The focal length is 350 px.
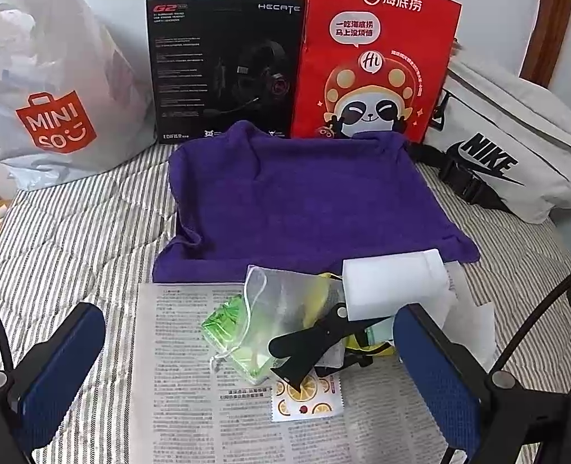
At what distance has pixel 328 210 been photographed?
0.443 metres

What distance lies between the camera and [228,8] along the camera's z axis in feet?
1.201

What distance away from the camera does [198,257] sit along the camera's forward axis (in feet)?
1.184

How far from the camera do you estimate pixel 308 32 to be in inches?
15.89

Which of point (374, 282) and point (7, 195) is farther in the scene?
point (7, 195)

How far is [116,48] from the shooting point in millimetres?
372

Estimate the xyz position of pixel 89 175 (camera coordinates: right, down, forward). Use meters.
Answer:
(-0.286, -0.080, 0.444)

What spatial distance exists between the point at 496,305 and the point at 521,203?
0.204 meters

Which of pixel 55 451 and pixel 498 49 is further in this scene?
pixel 498 49

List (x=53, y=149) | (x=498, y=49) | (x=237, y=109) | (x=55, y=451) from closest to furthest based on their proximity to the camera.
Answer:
(x=55, y=451) → (x=53, y=149) → (x=237, y=109) → (x=498, y=49)

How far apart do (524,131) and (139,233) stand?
1.865 feet

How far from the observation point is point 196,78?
0.433 m

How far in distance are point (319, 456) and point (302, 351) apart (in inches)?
3.88

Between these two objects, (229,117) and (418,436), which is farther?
(229,117)

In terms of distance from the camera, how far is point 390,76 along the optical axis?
0.455m

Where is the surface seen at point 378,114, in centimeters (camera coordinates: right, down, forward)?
(14.7, -17.8, 50.0)

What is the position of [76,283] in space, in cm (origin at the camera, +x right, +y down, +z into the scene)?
(-22.9, 6.2, 33.1)

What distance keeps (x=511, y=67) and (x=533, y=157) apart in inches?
12.90

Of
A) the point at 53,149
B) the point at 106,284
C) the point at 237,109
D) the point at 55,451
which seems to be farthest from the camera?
the point at 237,109

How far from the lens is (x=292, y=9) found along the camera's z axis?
38.0 cm

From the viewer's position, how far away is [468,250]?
405 millimetres

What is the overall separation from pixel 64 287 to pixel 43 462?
0.198 m

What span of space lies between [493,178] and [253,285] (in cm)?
42.5
